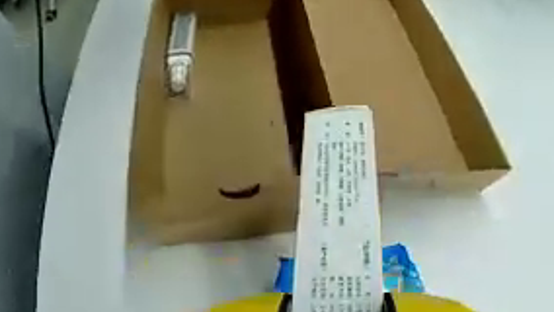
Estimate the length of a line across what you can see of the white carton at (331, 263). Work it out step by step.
Real size: about 2.6 cm
Edge pixels: (295, 263), (381, 263)
Apparent size = 381 - 295 = 86 px
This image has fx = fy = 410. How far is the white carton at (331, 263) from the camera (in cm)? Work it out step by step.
Distance from the camera = focal length * real size / apparent size = 410 * 2.6 / 86 = 12.4 cm
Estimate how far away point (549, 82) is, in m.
0.49
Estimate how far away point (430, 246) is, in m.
0.34
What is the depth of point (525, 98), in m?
0.47
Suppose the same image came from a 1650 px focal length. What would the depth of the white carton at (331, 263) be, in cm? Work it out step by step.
Distance from the camera = focal length * real size / apparent size = 1650 * 2.6 / 86 = 49.9 cm
